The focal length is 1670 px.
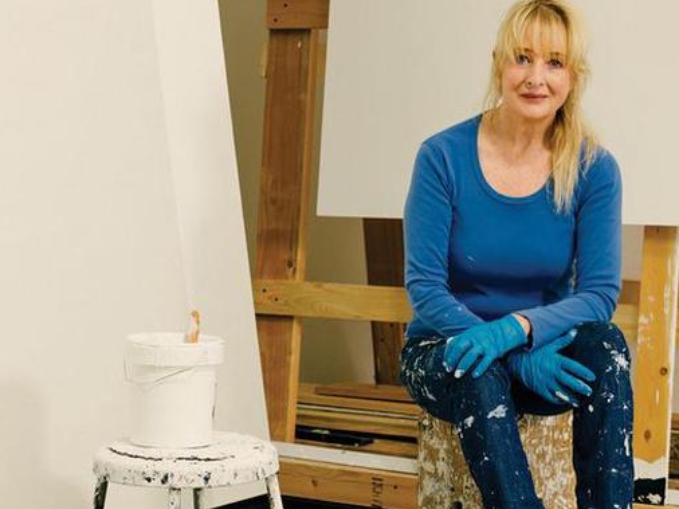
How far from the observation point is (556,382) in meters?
3.08

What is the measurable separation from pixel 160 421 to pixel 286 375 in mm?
1724

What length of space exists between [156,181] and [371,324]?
197 cm

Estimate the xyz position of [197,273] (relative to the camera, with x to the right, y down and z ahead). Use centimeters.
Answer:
(-32, 4, 373)

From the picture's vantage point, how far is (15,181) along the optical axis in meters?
3.22

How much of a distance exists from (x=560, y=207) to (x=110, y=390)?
0.99 meters

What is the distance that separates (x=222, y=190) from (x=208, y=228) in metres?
0.11

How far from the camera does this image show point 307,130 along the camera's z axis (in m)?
4.61

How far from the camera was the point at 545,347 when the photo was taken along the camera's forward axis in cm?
310

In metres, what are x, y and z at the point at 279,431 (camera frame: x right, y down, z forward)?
(-0.17, 0.49, 4.61)

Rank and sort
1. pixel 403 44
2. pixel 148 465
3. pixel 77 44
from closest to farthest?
1. pixel 148 465
2. pixel 77 44
3. pixel 403 44

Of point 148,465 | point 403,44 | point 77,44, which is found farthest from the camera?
point 403,44

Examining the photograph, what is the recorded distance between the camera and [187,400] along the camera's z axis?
2.89 m

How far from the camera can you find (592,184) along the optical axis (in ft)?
10.7

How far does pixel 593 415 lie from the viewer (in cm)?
306

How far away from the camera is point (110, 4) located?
3.53 metres

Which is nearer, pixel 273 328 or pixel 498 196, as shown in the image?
pixel 498 196

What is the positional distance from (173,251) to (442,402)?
2.64ft

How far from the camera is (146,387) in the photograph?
2890 millimetres

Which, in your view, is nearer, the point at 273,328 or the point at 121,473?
the point at 121,473

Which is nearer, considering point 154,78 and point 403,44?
point 154,78

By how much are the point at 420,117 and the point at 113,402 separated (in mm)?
1275

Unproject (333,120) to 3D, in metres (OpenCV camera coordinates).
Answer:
(-0.02, -0.36, 4.42)
